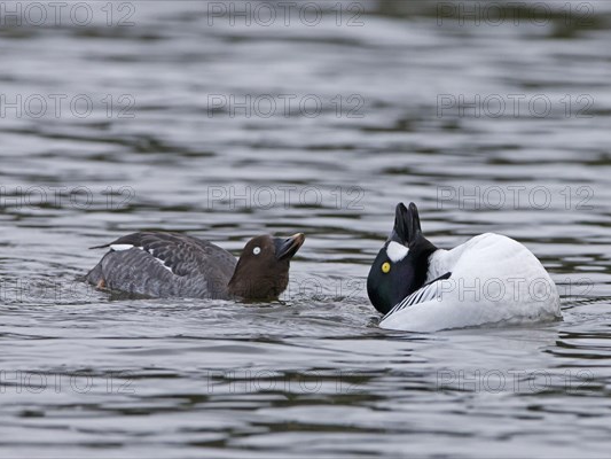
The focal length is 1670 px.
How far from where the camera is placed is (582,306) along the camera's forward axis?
540 inches

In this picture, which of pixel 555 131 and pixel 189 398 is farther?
pixel 555 131

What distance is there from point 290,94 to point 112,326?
11316mm

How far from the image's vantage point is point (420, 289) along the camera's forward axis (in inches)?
502

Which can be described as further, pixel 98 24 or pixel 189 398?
pixel 98 24

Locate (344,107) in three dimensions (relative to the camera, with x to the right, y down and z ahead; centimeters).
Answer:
(53, -167, 2286)

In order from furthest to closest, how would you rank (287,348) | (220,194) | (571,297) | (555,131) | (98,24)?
1. (98,24)
2. (555,131)
3. (220,194)
4. (571,297)
5. (287,348)

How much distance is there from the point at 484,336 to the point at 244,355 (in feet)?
5.88

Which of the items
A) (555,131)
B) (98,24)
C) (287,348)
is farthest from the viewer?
(98,24)

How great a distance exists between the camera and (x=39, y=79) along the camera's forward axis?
80.0ft

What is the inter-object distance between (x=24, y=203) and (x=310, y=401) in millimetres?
7988

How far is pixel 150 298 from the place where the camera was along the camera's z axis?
1467cm

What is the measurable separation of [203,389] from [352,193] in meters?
7.85

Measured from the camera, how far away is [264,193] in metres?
18.1

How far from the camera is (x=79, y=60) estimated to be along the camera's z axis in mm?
26047

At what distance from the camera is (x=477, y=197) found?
18.0 m

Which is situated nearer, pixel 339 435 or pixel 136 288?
pixel 339 435

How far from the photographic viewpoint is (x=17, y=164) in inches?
755

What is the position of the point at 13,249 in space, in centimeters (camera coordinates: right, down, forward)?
(-276, 19, 1578)

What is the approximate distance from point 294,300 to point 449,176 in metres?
4.99

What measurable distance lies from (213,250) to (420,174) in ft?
14.8

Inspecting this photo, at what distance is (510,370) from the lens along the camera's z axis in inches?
441

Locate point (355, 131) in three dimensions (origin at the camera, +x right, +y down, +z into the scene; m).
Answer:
(0.65, -1.26, 21.43)
